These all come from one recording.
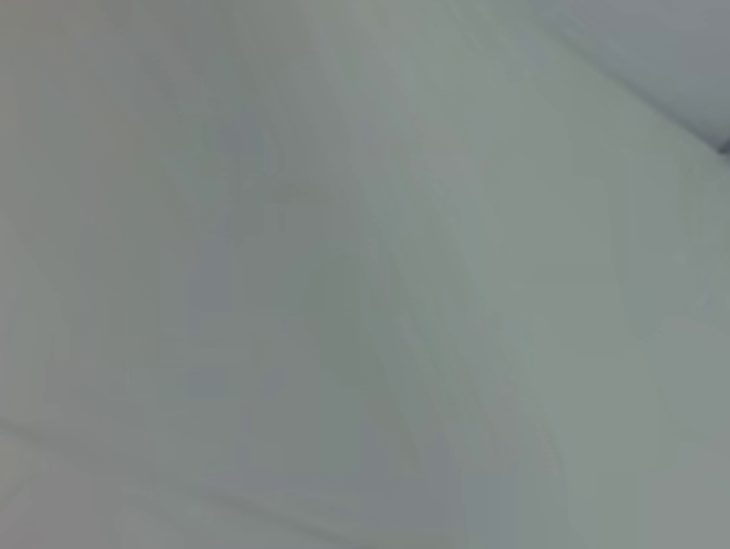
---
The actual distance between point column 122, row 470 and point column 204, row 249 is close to 13.3 cm.
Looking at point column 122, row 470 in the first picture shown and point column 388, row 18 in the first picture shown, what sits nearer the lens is point column 122, row 470 in the first picture shown.
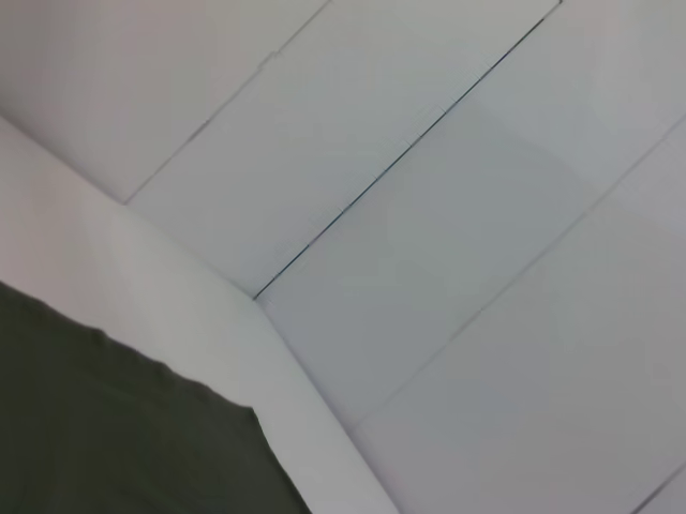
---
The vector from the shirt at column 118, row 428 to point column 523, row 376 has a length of 73.9 cm.
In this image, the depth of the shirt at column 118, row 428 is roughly 51.3 cm.
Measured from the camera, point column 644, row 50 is 127.2 cm away.
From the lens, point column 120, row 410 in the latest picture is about 53.9 cm away.
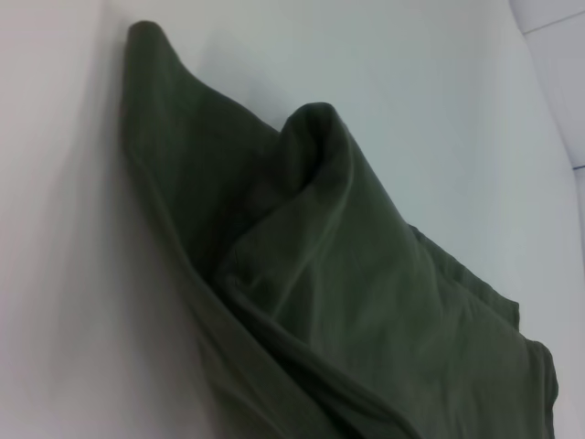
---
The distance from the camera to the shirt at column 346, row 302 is 29.3 cm.
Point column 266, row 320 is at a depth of 20.6 cm.
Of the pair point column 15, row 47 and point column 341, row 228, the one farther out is point column 341, row 228.
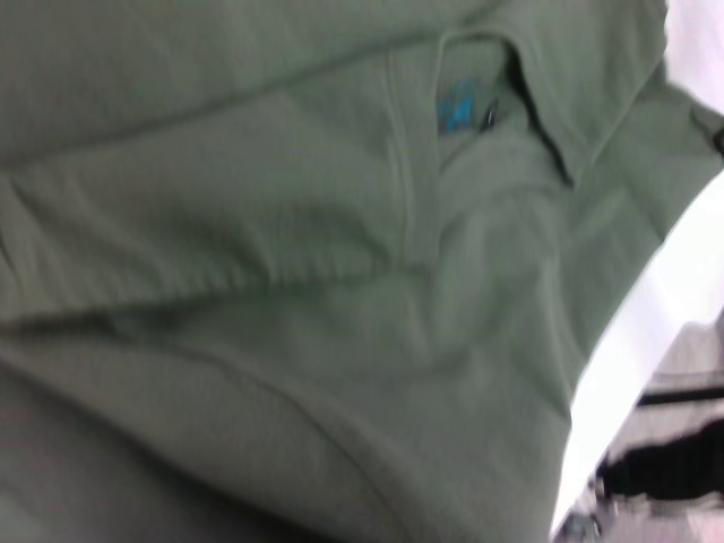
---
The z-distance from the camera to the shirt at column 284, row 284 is 25.2 cm.
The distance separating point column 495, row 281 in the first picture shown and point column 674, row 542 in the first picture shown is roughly 14.4 cm.
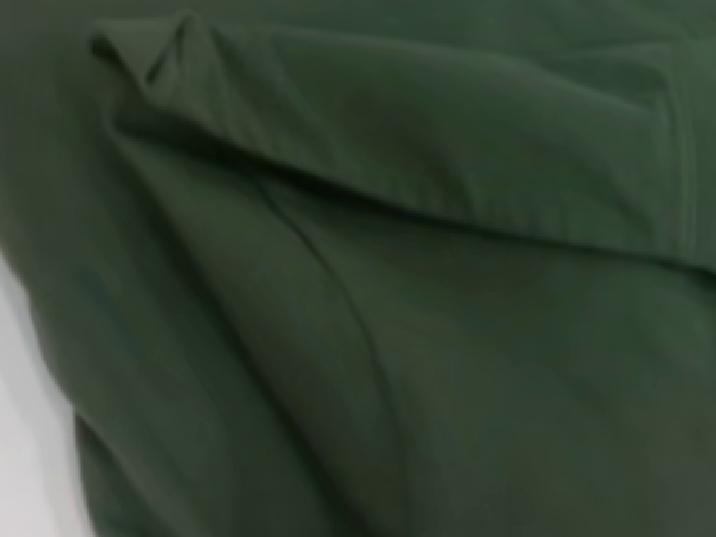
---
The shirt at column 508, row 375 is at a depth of 25.0 cm.
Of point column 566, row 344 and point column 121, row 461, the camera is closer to point column 121, row 461.
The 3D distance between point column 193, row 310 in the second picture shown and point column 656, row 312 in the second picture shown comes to 71.0 cm.
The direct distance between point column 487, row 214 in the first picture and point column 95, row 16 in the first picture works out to 24.2 cm.
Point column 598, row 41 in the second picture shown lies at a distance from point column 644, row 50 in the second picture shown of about 9.7 cm.
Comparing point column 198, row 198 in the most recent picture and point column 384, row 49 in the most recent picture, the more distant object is point column 384, row 49 in the most recent picture.
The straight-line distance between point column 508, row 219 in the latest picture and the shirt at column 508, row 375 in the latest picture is 5.2 cm.
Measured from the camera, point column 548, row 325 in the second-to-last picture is 36.1 cm away.
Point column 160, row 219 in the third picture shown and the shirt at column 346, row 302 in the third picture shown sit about 12.4 cm from each other.
